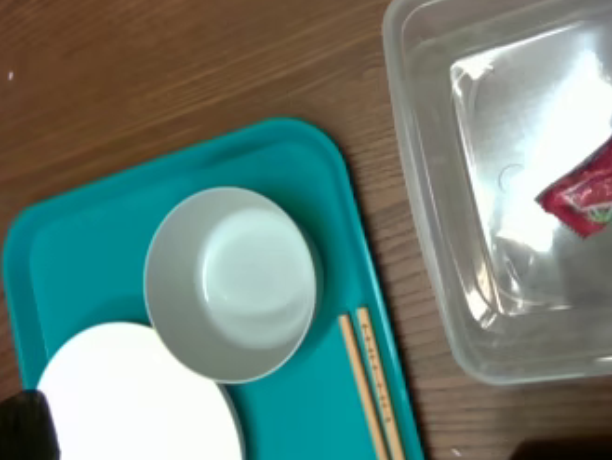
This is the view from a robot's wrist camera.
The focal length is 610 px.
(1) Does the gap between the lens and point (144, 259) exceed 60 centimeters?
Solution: no
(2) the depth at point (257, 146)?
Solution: roughly 41.6 centimeters
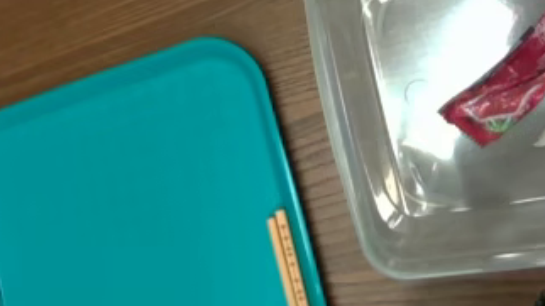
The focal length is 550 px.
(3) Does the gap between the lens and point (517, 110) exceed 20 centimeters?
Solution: yes
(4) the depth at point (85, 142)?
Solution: roughly 44.7 centimeters
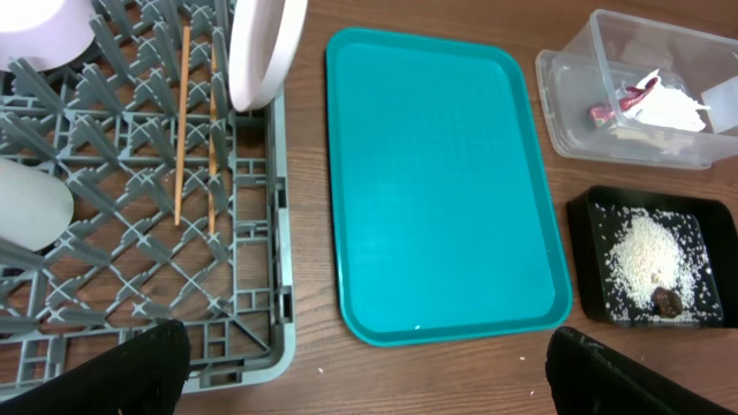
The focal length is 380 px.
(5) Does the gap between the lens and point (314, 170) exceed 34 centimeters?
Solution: yes
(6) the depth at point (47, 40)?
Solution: roughly 33.5 centimeters
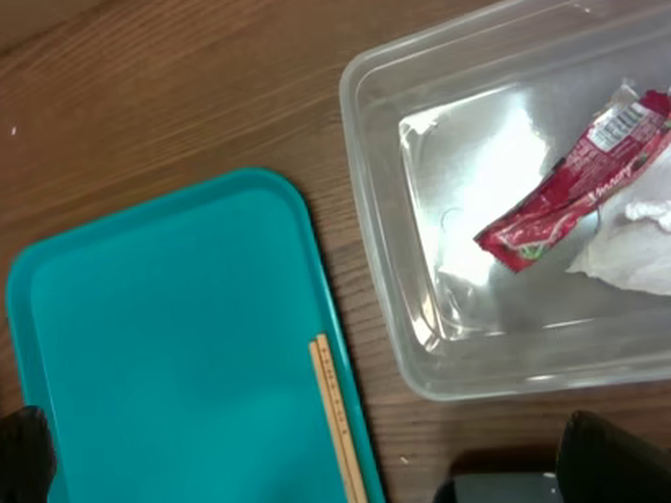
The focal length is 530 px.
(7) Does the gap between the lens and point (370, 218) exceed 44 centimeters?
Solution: no
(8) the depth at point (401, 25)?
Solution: roughly 37.8 centimeters
